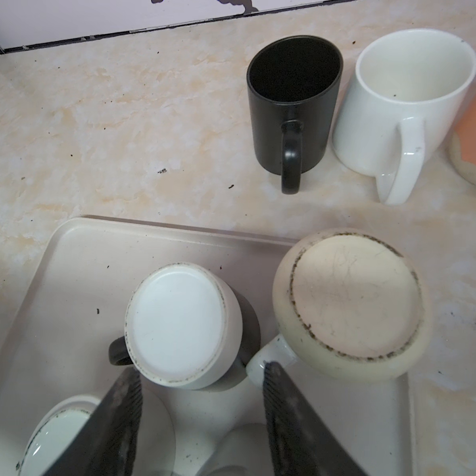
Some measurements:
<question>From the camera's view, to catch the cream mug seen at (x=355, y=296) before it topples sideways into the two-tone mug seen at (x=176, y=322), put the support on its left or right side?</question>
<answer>left</answer>
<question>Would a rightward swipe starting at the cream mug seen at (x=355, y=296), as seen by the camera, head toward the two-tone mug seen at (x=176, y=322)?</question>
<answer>no</answer>
